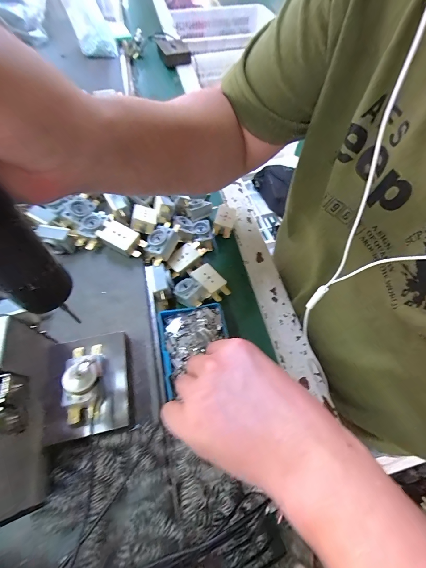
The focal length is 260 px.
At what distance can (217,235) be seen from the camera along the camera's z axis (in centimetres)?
35.8

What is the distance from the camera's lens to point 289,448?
140 mm

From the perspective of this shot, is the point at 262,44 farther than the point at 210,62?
No

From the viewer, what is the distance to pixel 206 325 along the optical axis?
0.281 meters

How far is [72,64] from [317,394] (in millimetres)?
735

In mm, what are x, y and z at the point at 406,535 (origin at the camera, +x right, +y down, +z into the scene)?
(83, 108, 111)

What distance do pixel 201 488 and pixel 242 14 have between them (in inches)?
78.20

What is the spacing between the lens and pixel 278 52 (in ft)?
0.700

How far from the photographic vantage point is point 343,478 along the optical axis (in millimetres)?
127

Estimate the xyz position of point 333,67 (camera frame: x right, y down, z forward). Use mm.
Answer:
(92, -165, 197)

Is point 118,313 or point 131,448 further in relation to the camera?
point 118,313

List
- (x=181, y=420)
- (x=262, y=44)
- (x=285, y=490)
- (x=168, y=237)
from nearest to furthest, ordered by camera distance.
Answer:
(x=285, y=490) < (x=181, y=420) < (x=262, y=44) < (x=168, y=237)

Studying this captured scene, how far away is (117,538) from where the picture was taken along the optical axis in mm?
185

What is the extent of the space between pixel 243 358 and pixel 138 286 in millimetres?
169

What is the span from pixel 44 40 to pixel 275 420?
904 mm

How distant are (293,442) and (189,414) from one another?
0.205 feet

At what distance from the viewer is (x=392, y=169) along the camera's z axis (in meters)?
0.194

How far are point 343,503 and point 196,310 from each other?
20.1cm

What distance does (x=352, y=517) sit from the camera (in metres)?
0.115

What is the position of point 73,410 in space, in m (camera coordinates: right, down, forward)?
(-0.111, 0.101, 0.205)

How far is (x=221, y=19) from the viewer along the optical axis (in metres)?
1.335

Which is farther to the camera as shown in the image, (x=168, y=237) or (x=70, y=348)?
(x=168, y=237)

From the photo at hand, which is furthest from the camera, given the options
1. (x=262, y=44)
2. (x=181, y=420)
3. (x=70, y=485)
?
(x=262, y=44)
